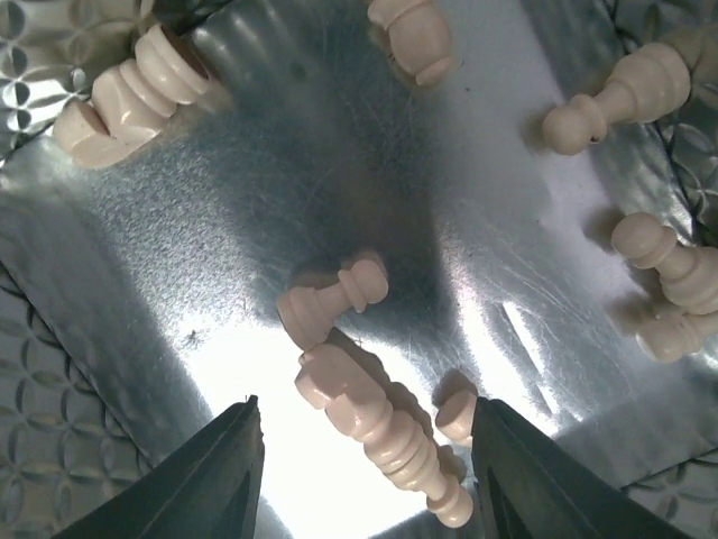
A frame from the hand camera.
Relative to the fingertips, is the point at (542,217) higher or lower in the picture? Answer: higher
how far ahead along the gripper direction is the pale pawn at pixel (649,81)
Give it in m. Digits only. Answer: 0.029
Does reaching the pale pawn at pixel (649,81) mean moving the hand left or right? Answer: right
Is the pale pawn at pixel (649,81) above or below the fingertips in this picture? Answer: above
